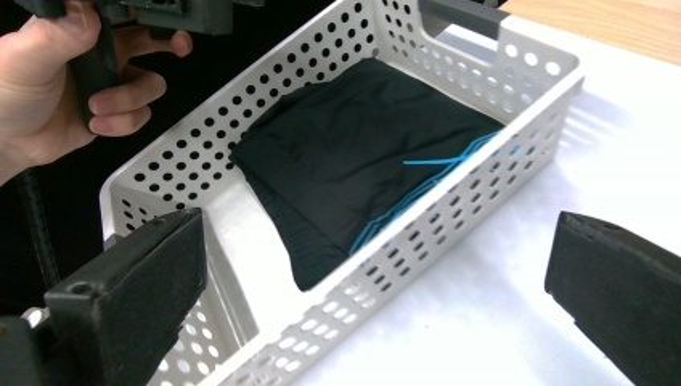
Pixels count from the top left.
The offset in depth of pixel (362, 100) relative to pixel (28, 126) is 10.0 centimeters.
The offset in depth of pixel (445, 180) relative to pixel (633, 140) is -6.0 centimeters.
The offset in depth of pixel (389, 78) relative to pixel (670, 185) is 10.2 centimeters.
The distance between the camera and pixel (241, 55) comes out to 36.4 centimeters.
